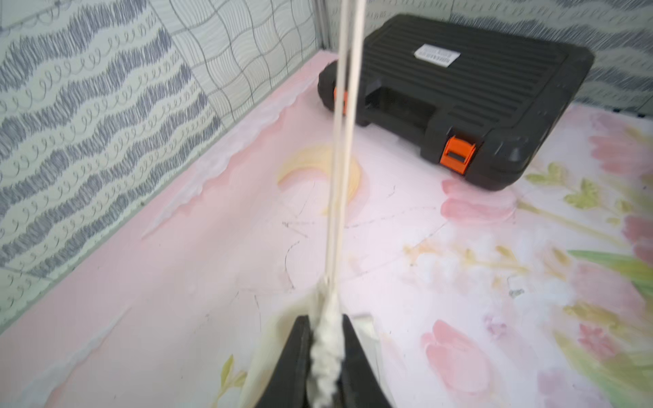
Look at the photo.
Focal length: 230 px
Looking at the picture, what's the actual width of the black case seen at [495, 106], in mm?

Looks like 363mm.

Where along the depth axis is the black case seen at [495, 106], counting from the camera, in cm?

It's about 32.1cm away.

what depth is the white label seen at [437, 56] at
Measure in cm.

About 40.9cm from the camera.

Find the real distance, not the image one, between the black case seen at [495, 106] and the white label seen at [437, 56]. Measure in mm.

Best guess: 151mm.

